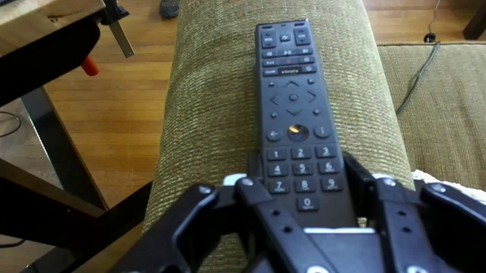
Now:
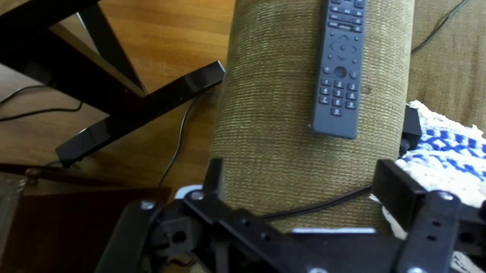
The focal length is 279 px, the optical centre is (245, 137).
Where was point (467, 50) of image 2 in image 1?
[453, 106]
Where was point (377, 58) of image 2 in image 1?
[353, 116]
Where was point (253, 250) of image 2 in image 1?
on the gripper
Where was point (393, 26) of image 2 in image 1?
[363, 76]
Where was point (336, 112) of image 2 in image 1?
[307, 204]
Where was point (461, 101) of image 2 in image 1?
[470, 163]
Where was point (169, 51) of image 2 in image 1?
[136, 158]
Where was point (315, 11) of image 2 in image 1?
[254, 70]
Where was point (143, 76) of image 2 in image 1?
[108, 190]
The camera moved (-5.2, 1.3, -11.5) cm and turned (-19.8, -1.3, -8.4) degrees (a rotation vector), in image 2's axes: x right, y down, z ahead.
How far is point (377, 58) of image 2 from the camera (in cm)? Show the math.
In image 1: (353, 116)
Lens distortion: small
With the camera's turn undone = (353, 116) rotated by (19.8, 1.3, 8.4) degrees = (379, 31)
Shift in y = 31 - 58 = -27 px
Pixels from centre = 31 - 137 = -106 px
Depth = (focal length * move down - pixels from centre * move ahead) / shift = (279 * 1.3 - (-106) * (-11.5)) / (-27) = (362.7 - 1219) / (-27) = -856.3 / (-27) = 31.7 cm
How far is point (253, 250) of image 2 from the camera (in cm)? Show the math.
In image 1: it moves with the camera, so can't triangulate
Depth by eye: about 7.9 cm
